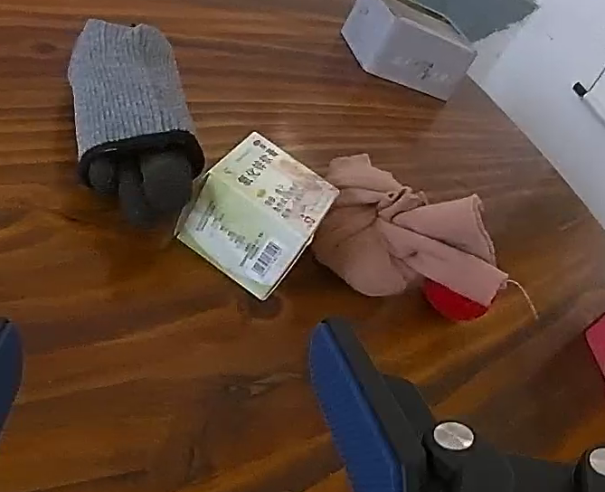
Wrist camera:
what depth is the spot at pixel (408, 263) at
In mm, please. 264
Measure the straight-line distance from the spot at pixel (539, 173) to the spot at pixel (36, 260). In mm, please. 477
I want to know how far the spot at pixel (562, 73) is from the spot at pixel (259, 64). In mm, please. 1233
How far apart, point to point, are the spot at pixel (489, 410) and the spot at pixel (408, 263) (mm)? 93
Please report the distance between the lens and the spot at pixel (586, 95). In mm, please. 1278
More than 1000 millimeters between the camera and the spot at pixel (539, 173)? (yes/no) No.
Who's farther from the camera here, the spot at pixel (259, 64) or the spot at pixel (562, 73)? spot at pixel (562, 73)
Which is at a greater distance from the camera, the spot at pixel (36, 260) or the spot at pixel (489, 410)? spot at pixel (489, 410)
